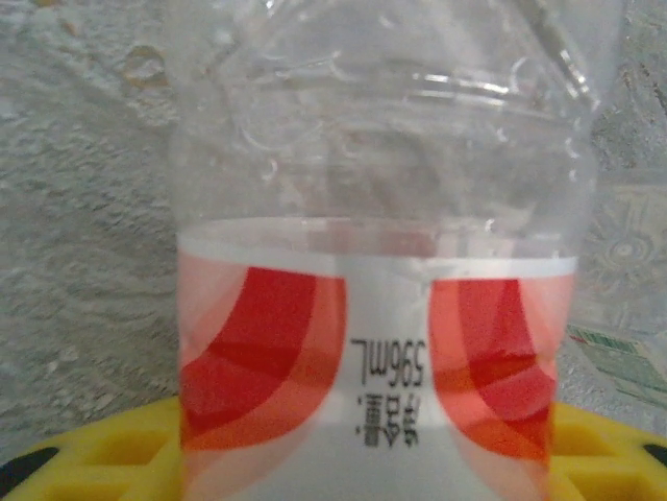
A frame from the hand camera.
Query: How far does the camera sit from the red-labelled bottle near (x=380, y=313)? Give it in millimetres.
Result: Approximately 50 millimetres
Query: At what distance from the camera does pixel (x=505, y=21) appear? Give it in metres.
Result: Approximately 0.137 metres
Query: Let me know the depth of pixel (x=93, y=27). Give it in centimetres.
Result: Approximately 7.8 centimetres
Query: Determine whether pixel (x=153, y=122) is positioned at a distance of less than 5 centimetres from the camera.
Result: No
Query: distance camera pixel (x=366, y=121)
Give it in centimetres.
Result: Approximately 11.2 centimetres
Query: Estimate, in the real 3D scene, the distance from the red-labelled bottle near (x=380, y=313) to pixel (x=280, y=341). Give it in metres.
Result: Approximately 0.013 metres
